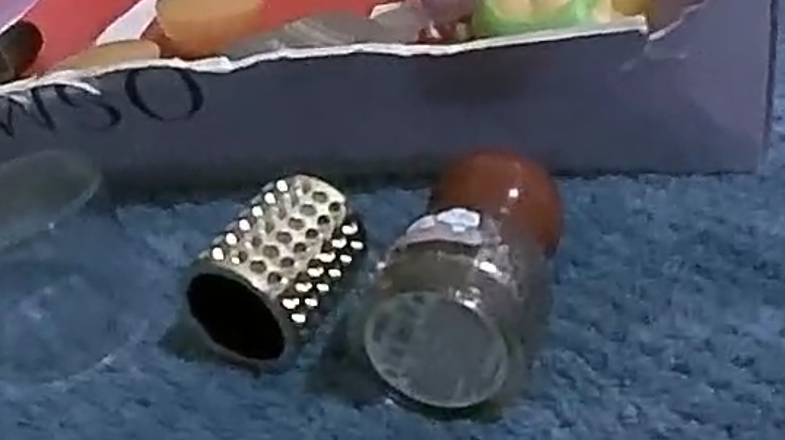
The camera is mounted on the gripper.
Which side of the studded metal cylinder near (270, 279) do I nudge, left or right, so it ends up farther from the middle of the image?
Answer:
right
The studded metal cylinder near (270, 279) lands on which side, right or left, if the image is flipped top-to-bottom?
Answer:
left
